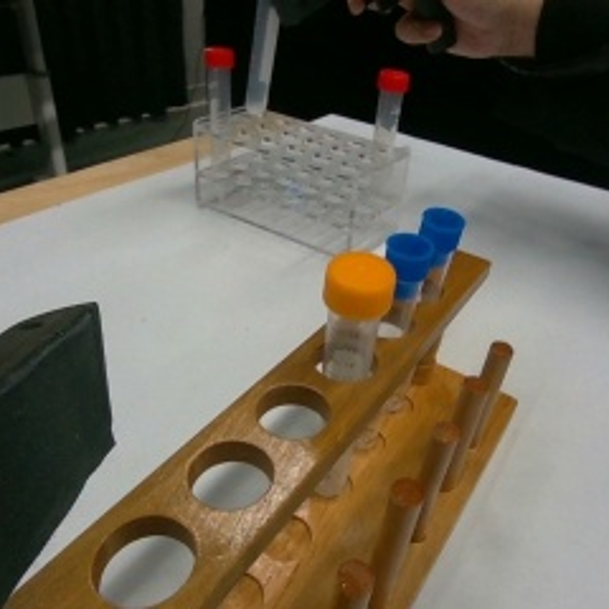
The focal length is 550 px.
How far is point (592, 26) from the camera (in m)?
0.38
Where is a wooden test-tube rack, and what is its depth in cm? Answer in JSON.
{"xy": [252, 544], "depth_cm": 13.2}
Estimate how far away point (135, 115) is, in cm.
251.4
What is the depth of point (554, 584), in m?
0.22
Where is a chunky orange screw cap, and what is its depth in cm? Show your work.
Position in the image: (359, 275)
Endpoints: (325, 280), (390, 289)
Size in the image = √((390 − 325)² + (289 − 280)²) = 66 px
Actual size ≈ 1.9 cm
Depth = focal length × actual size ÷ size in the image = 550 × 1.9 ÷ 66 = 15.8 cm
